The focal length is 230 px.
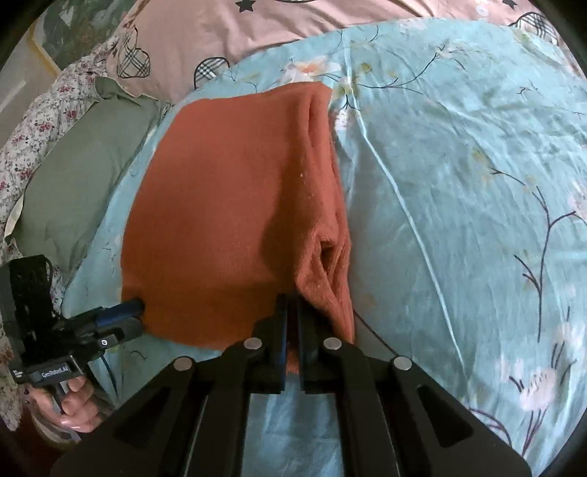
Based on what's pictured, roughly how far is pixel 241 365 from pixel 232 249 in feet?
0.27

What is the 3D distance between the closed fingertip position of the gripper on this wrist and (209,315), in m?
0.05

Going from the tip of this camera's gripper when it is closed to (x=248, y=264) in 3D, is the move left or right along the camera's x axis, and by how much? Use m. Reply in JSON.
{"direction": "left", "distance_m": 0.026}

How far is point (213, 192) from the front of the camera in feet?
0.52

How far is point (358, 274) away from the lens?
112 mm

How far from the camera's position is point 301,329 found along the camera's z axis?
87mm

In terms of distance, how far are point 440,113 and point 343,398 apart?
0.21m

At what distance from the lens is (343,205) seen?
13.5cm

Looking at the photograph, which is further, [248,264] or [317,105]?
[317,105]

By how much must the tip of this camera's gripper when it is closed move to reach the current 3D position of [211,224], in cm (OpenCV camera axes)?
(-5.6, -4.8, 2.1)

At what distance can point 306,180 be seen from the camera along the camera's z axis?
13.0 cm

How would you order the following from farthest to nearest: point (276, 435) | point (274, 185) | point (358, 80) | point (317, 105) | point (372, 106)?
point (358, 80) > point (372, 106) > point (317, 105) > point (274, 185) > point (276, 435)

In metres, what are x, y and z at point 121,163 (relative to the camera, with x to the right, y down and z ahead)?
(-0.453, -0.210, 0.452)

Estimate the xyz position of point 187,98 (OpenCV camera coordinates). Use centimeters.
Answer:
(-27.0, -37.2, 45.8)

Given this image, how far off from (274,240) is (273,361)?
0.239 feet

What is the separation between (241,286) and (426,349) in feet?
0.34

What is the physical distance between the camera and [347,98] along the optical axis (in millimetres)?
217

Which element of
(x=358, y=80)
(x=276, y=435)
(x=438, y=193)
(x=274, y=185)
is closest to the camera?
(x=276, y=435)

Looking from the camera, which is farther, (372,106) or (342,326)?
(372,106)

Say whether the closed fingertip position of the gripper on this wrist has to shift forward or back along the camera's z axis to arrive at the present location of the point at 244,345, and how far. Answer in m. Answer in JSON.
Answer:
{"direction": "back", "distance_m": 0.051}

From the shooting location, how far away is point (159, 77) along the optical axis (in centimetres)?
43.2

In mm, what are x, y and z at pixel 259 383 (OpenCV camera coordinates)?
(-11, 48, 65)

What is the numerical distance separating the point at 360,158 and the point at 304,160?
0.173 ft

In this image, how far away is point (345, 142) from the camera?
185 mm

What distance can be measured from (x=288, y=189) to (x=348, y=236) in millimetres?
47

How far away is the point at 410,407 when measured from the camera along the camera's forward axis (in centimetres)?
4.4

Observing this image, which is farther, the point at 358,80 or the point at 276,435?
the point at 358,80
